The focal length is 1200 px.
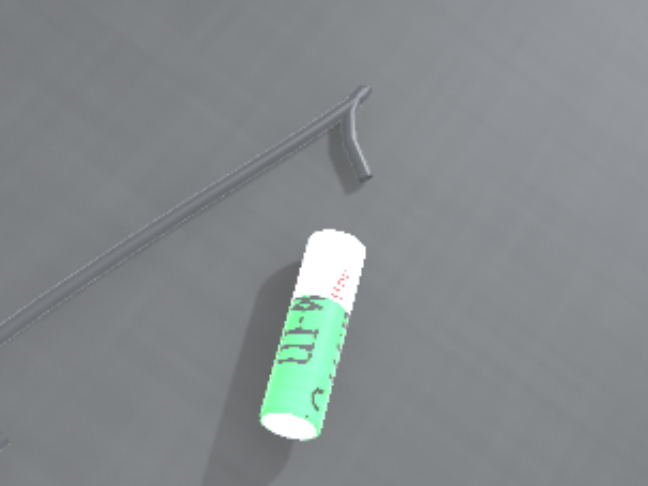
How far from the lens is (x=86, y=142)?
0.30 m

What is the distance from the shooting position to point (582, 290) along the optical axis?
1.073 feet

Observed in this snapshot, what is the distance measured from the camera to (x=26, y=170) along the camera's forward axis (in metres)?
0.29

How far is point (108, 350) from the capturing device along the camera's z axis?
0.896 ft

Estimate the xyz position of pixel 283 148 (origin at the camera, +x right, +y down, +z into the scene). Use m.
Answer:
(-0.011, -0.024, 0.310)

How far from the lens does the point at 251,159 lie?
1.018 ft

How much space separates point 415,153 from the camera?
32.9cm

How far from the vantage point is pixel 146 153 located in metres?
0.30

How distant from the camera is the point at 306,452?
27.9 cm
